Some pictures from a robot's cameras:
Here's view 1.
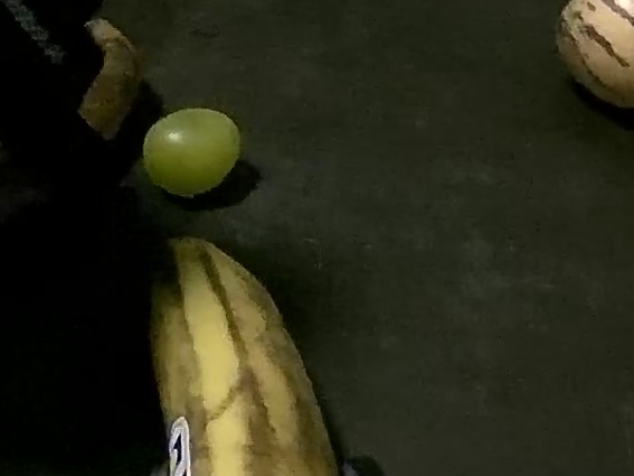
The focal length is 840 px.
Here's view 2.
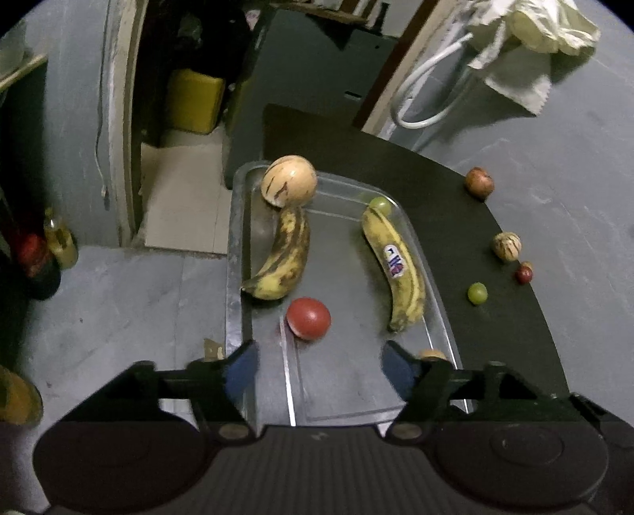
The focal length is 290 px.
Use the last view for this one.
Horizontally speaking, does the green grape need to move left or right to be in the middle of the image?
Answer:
Left.
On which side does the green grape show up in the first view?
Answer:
Left.
